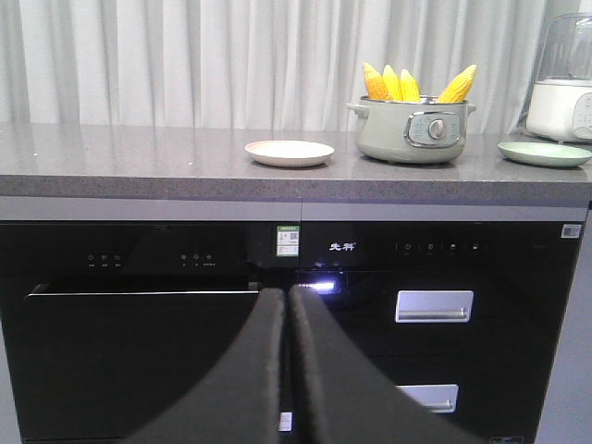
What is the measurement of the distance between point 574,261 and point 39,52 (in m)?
1.50

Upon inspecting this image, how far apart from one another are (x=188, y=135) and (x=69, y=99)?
1.408 feet

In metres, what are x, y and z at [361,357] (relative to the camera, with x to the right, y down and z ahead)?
(0.013, 0.028, 0.081)

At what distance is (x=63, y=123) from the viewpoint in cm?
142.1

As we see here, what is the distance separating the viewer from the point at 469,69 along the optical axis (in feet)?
3.29

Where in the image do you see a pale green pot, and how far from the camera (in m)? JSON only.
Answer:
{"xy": [411, 131], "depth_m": 0.933}

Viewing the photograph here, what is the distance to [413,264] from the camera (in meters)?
0.91

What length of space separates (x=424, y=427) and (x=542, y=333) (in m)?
1.12

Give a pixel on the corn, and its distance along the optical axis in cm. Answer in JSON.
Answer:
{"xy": [413, 85], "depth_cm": 109.6}

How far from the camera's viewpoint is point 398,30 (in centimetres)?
140.5

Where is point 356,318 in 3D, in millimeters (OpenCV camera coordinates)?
(148, 249, 962)

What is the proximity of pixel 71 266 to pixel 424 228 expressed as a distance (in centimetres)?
67.9

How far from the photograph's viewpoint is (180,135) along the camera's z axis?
1274 millimetres

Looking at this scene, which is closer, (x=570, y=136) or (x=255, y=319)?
(x=255, y=319)

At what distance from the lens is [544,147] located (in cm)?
114.0

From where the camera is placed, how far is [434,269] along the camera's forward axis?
920 millimetres

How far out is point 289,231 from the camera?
89.4cm

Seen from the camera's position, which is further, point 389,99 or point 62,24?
point 62,24

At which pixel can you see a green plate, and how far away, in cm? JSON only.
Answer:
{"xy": [546, 154], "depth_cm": 108.7}

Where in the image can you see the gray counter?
[139, 167]

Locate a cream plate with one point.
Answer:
(289, 153)

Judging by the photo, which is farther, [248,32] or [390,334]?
[248,32]
